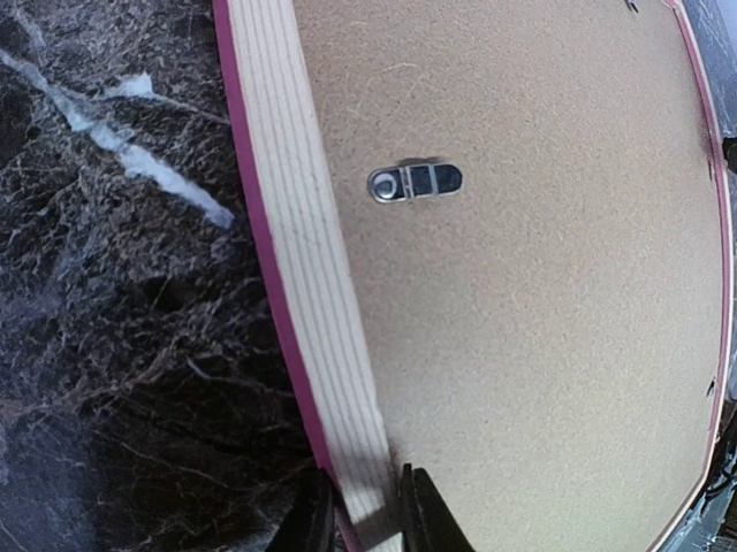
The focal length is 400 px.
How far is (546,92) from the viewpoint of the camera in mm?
114

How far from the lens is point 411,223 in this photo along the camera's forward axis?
96mm

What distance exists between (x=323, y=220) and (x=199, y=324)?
38 millimetres

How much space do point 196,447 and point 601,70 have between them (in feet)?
0.652

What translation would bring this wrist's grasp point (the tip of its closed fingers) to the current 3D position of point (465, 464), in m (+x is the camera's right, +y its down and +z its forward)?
(0.030, 0.002, 0.014)

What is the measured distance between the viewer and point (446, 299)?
3.95 inches

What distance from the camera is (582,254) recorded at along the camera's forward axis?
0.121 metres

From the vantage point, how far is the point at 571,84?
0.395 ft

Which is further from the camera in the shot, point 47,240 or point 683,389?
point 683,389

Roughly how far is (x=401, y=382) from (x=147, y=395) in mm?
62

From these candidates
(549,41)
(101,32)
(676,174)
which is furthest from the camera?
(676,174)

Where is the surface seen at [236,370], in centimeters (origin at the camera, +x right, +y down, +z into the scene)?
(-2.9, 2.2, 9.0)

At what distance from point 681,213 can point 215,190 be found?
0.729ft

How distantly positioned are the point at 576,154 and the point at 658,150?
8.2 cm

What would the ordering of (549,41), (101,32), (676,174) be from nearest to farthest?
(101,32)
(549,41)
(676,174)

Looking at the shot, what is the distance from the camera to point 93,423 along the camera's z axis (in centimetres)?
7.5

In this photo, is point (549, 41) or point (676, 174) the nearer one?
point (549, 41)

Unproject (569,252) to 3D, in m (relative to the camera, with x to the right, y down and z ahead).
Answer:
(0.070, -0.008, 0.118)

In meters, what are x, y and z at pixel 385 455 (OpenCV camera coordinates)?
(0.006, 0.042, 0.087)

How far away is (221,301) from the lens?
0.289ft

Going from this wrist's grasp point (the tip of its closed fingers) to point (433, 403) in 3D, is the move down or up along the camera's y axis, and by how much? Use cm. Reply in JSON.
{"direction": "up", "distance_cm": 2.1}

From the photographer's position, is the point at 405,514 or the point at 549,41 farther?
the point at 549,41

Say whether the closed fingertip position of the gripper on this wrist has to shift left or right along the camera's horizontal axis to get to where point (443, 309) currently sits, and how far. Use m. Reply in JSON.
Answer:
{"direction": "right", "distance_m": 0.020}

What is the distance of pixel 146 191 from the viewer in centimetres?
7.9

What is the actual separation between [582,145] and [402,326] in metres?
0.096

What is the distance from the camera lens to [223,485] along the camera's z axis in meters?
0.089

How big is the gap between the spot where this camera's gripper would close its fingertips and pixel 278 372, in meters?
0.038
